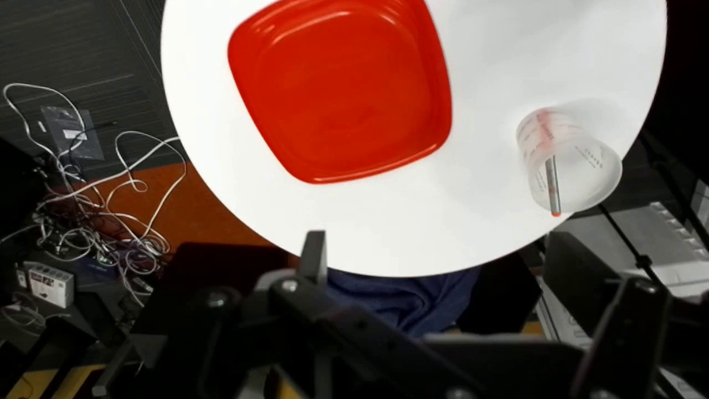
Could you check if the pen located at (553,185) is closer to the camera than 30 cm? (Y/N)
N
